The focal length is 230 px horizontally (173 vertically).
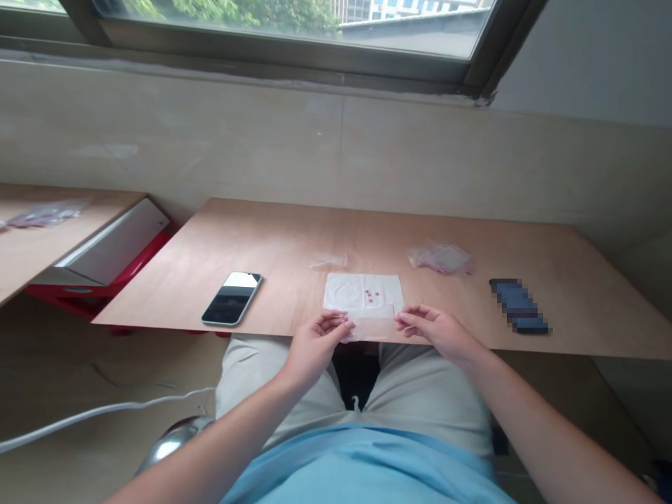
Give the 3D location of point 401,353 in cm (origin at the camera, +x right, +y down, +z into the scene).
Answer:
(14.0, 28.9, 47.5)

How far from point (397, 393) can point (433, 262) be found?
373 mm

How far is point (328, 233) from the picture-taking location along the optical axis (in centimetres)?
65.1

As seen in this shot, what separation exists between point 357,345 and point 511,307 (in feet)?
2.341

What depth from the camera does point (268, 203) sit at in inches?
29.79

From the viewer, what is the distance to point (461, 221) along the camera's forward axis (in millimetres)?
707

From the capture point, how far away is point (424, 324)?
34.0 centimetres

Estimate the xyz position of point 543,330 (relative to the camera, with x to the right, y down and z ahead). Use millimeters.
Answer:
(437, 220, 440)

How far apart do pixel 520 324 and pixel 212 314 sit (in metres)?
0.633

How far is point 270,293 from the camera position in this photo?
51.1cm

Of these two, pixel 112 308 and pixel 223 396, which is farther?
pixel 112 308

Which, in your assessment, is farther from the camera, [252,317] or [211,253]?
[211,253]

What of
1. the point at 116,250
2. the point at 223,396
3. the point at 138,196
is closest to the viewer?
the point at 223,396

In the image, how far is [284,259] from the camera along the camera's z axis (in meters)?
0.584

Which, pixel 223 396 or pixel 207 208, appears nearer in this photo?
pixel 223 396

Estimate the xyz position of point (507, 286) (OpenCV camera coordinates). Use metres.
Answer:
(0.413, 0.108, 0.512)

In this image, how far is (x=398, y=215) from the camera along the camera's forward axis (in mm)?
714

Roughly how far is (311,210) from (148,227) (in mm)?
514

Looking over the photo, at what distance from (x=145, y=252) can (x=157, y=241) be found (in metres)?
0.074

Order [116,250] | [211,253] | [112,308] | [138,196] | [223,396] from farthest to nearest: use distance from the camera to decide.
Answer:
1. [138,196]
2. [116,250]
3. [211,253]
4. [112,308]
5. [223,396]

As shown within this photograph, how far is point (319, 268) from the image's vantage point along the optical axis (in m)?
0.560

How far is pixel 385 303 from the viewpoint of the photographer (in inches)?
19.03

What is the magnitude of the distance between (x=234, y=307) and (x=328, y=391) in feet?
0.900
